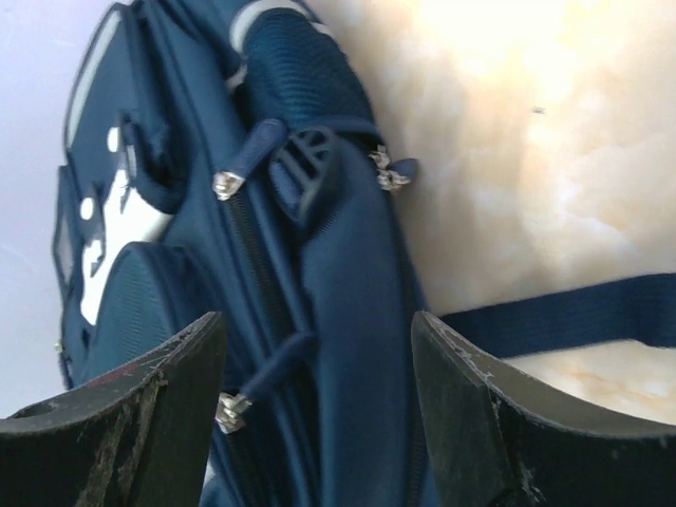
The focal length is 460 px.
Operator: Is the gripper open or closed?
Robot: The gripper is open.
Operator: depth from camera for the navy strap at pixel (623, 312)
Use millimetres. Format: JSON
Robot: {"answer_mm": 160}
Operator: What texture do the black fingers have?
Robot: The black fingers have fine ridges along them.
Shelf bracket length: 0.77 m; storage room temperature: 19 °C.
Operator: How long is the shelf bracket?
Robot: The shelf bracket is 0.77 m long.
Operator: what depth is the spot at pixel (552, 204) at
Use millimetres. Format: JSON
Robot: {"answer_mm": 179}
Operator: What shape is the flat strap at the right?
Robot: Rectangular
